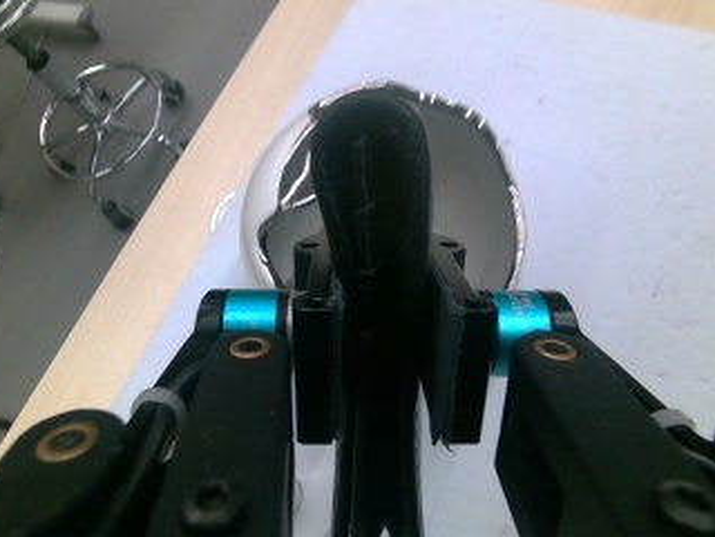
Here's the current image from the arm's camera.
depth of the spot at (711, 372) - 0.26 m.
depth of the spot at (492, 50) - 0.34 m.
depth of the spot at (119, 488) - 0.06 m.
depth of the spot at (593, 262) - 0.29 m.
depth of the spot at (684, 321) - 0.27 m.
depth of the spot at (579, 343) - 0.08 m.
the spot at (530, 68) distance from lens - 0.33 m.
